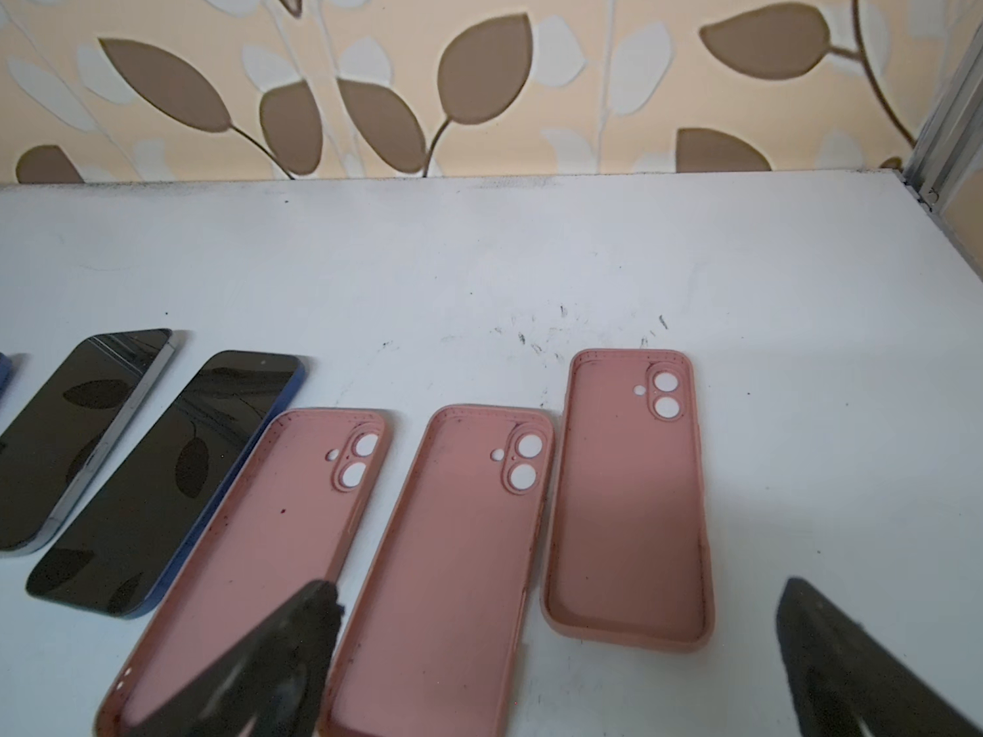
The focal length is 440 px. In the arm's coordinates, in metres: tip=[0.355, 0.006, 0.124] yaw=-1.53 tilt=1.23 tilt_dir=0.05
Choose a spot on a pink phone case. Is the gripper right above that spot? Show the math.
Pink phone case: pixel (278, 535)
Spot straight below the gripper: (562, 700)
Gap right in the image ≈ -0.144 m
Gap up in the image ≈ 0.067 m
Image right, in the arm's axes = (cos(yaw), sin(yaw)) = (cos(-1.53), sin(-1.53)) = (0.041, -0.999)
Image up, in the arm's axes = (-sin(yaw), cos(yaw)) = (0.999, 0.041)
Move = gap right * image right + gap up * image up = -0.144 * (0.041, -0.999) + 0.067 * (0.999, 0.041) = (0.061, 0.147) m
Target = tip + move = (0.355, 0.006) + (0.061, 0.147) = (0.416, 0.153) m
Length of the move = sqrt(0.061^2 + 0.147^2) = 0.159 m
Lined up (within 0.02 m)? 0.159 >= 0.02, so no
